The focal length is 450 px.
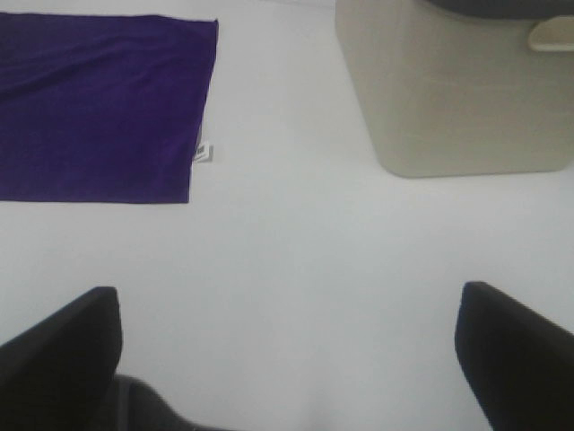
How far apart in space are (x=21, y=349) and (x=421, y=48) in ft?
1.109

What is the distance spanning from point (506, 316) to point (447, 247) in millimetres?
338

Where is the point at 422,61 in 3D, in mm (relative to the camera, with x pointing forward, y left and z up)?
(355, -107, 109)

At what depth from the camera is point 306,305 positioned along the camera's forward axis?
1.235 ft

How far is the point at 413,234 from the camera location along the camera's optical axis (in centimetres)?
42.6

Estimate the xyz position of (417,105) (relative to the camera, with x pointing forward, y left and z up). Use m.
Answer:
(0.387, -0.112, 0.081)

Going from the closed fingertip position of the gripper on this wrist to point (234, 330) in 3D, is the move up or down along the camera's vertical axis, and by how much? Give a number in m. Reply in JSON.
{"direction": "down", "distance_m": 0.074}

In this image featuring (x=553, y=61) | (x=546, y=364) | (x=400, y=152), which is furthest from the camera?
(x=400, y=152)

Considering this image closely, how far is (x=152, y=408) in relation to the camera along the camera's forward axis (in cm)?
31.5

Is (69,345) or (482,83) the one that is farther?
(482,83)

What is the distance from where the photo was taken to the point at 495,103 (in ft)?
1.265

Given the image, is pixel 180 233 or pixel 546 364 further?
pixel 180 233

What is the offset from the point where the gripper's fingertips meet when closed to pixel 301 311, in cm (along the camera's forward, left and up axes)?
(25.3, -1.2, -6.1)

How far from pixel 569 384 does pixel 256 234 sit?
347 mm

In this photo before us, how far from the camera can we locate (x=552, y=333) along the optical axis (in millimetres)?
90

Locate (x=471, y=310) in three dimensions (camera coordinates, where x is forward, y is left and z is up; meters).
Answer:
(0.113, -0.046, -0.027)

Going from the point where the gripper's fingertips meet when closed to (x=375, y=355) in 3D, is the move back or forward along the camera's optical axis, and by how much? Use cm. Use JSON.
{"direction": "forward", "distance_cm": 23.4}

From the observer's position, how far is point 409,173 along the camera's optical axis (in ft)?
1.516

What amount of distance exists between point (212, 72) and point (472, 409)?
0.447 meters

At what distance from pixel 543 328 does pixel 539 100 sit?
0.356 meters

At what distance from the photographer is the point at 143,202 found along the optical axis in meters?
0.432

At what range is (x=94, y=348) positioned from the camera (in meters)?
0.104

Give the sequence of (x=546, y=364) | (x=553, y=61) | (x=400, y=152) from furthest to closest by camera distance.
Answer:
1. (x=400, y=152)
2. (x=553, y=61)
3. (x=546, y=364)

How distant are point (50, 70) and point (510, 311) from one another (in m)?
0.561

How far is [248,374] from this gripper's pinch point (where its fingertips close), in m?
0.244

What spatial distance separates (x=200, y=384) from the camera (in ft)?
1.101

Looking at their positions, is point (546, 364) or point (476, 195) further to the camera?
point (476, 195)
